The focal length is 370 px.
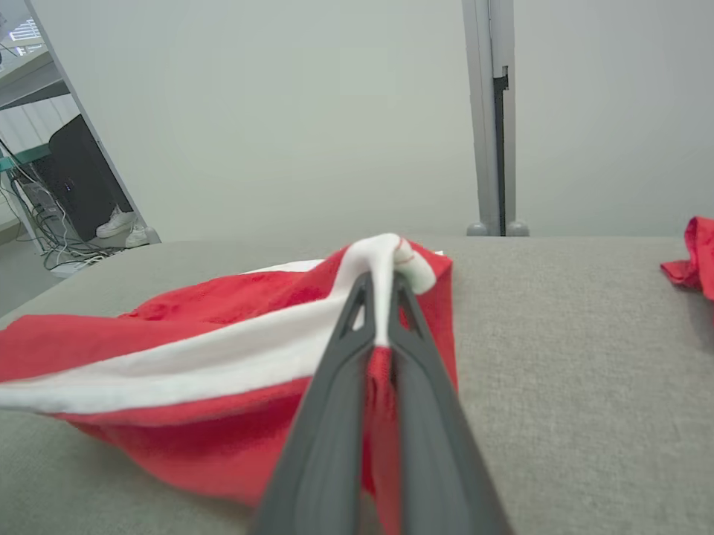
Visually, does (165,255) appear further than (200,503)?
Yes

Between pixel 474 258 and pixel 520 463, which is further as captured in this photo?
pixel 474 258

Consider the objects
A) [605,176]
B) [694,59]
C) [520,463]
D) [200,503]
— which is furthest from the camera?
[605,176]

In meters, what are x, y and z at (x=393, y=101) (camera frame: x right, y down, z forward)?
(0.063, -0.286, 0.614)

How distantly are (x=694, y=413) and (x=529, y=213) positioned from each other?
506 millimetres

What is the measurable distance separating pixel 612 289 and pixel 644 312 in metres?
0.032

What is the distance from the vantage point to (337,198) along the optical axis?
2.550 ft

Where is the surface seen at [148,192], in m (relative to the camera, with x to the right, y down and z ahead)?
(-0.580, -0.210, 1.046)

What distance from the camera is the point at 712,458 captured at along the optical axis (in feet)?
0.486

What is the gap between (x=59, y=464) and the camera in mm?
247

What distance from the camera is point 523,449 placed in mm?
175

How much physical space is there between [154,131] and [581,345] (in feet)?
3.294

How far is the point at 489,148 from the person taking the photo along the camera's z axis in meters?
0.594

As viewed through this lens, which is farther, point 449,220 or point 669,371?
point 449,220

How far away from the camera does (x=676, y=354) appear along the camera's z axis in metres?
0.197

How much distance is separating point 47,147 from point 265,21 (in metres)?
1.676

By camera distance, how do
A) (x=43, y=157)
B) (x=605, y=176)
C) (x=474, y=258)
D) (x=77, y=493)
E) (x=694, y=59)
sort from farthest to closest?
(x=43, y=157) > (x=605, y=176) > (x=694, y=59) > (x=474, y=258) > (x=77, y=493)

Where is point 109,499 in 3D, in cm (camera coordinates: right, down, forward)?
(-14.3, 13.5, 21.6)

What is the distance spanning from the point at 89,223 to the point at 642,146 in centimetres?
232.3

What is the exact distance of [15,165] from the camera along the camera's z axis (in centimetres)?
158.4

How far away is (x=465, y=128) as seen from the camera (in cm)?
58.8

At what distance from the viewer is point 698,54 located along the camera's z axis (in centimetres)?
40.9

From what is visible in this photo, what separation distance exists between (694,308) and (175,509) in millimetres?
344
